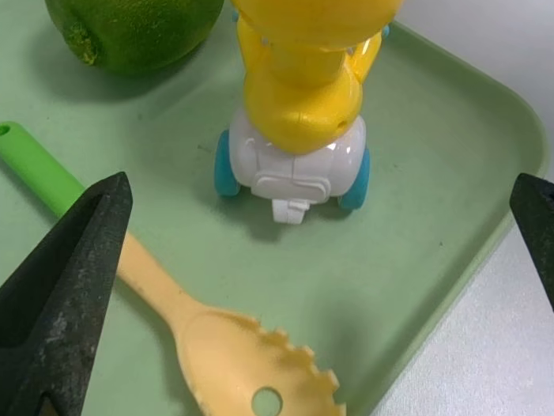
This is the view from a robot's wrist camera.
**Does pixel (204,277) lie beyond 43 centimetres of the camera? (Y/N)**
N

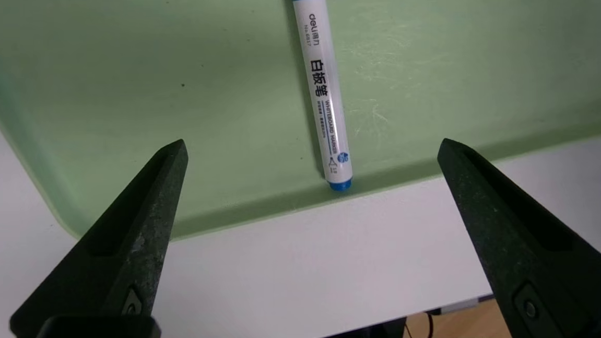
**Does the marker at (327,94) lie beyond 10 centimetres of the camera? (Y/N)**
Y

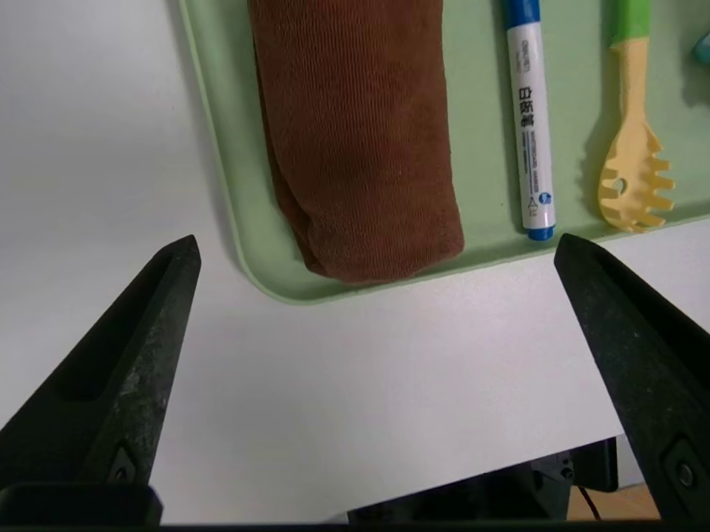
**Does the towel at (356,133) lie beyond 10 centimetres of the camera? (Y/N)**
Y

